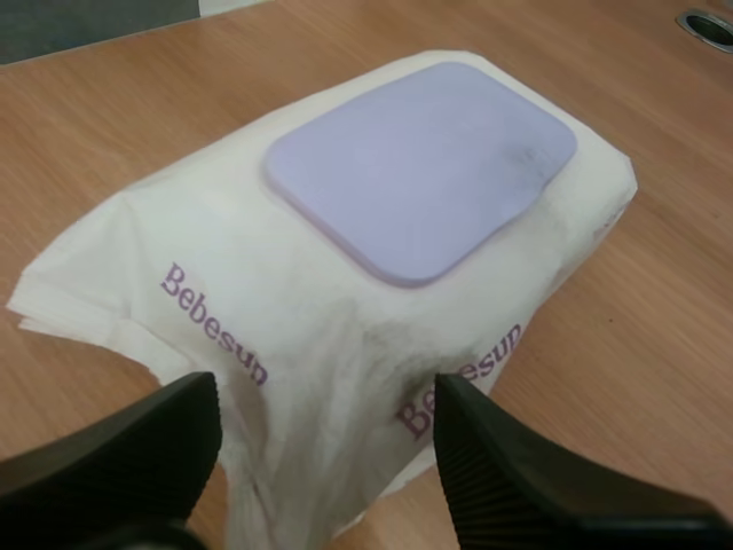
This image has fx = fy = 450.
Looking at this photo, is pixel (x=83, y=79) farther from the camera than pixel (x=463, y=99)?
Yes.
does the pack at (x=345, y=288) sit closer to the lens than the lid at (x=424, y=166) does
Yes.
From the camera, how far is pixel (x=597, y=26) in cm? Tell me briefly.
Approximately 39.1 centimeters.
Is pixel (x=180, y=232) in front of pixel (x=682, y=269), as seen from the camera?
Yes.
I want to know how far pixel (x=183, y=139) is from the camera. Use cm. Answer in a sentence.
That's 21.8 centimeters.
Looking at this photo, what's the depth of pixel (x=677, y=215) in cm? Answer in a sentence.
The camera is 27.7 centimeters from pixel (x=677, y=215).
Estimate the real-world distance between pixel (x=597, y=26) and the lid at (x=424, y=166). Use cm. Tell me briefly.
Around 36.4 centimeters.
Pixel (x=183, y=139) and the pack at (x=345, y=288): distance in cm? Answer in a sentence.
I'd say 15.1 centimeters.
